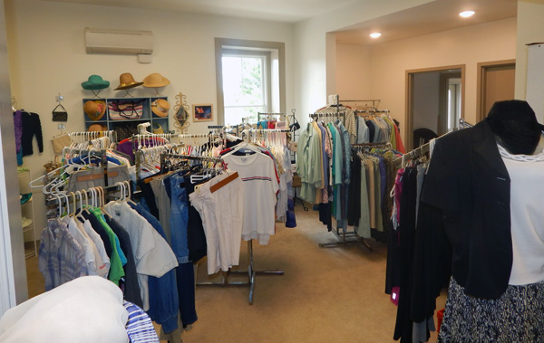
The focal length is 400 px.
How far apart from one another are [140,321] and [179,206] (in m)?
1.38

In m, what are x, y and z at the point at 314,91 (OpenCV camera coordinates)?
(0.64, -1.21, 6.04)

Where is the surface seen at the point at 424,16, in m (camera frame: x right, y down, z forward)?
(1.88, -1.91, 4.90)

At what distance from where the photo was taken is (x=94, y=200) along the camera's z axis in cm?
196

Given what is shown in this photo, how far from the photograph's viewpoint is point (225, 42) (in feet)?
19.2

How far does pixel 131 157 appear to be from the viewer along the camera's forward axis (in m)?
4.07

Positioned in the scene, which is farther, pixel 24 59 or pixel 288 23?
pixel 288 23

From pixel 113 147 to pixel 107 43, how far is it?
185 cm

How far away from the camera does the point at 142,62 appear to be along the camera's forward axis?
211 inches

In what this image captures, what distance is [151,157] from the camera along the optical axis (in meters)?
3.12

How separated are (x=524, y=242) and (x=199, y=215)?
1.63 metres

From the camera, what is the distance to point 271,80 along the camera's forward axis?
21.8ft

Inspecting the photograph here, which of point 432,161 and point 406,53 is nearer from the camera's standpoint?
point 432,161

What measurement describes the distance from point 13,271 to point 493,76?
5.89 meters

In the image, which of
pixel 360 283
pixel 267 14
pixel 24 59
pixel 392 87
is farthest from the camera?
pixel 392 87

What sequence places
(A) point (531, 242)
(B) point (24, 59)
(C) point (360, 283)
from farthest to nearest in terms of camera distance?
1. (B) point (24, 59)
2. (C) point (360, 283)
3. (A) point (531, 242)

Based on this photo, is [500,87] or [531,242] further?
[500,87]

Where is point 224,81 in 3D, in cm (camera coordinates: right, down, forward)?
(-75, -141, 625)

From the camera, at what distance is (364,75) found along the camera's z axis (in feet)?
23.7

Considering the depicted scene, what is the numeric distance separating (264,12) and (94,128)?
278 centimetres

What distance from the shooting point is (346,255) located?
167 inches

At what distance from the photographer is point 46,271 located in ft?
5.61

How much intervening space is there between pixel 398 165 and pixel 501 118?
1034 mm
